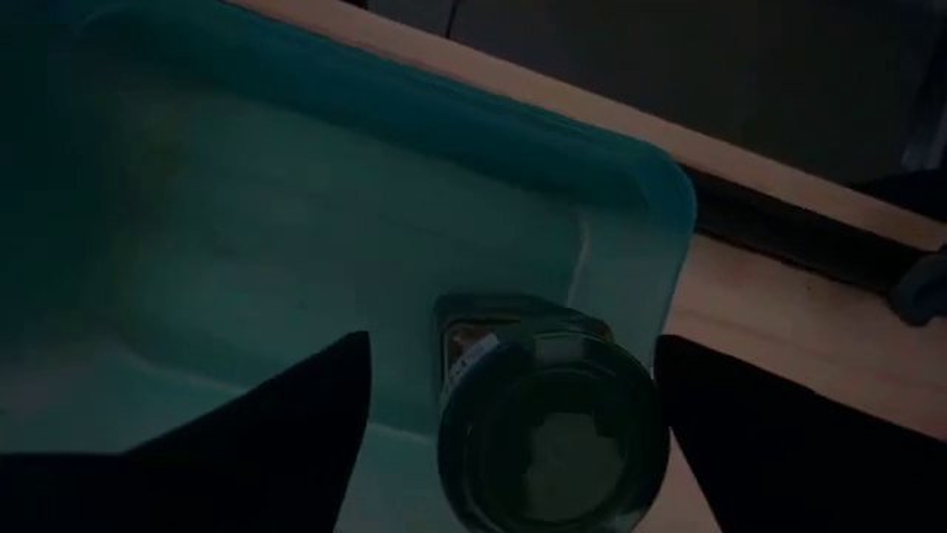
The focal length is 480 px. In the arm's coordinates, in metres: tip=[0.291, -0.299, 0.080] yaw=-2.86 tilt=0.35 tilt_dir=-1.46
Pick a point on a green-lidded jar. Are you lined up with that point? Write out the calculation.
Green-lidded jar: at (551, 431)
Going straight down, the gripper lands at: (523, 351)
Error right in the picture ≈ 0.002 m
Error up in the picture ≈ -0.012 m
Picture right, in the arm's axes = (cos(yaw), sin(yaw)) = (cos(-2.86), sin(-2.86)) = (-0.961, -0.278)
Picture up, in the arm's axes = (-sin(yaw), cos(yaw)) = (0.278, -0.961)
Move = error right × picture right + error up × picture up = 0.002 × (-0.961, -0.278) + (-0.012) × (0.278, -0.961) = (-0.005, 0.011) m
New position = tip + move = (0.291, -0.299) + (-0.005, 0.011) = (0.286, -0.288) m
Distance to move = √((-0.005)² + 0.011²) = 0.012 m
Lined up (within 0.02 m)? 0.012 < 0.02, so yes
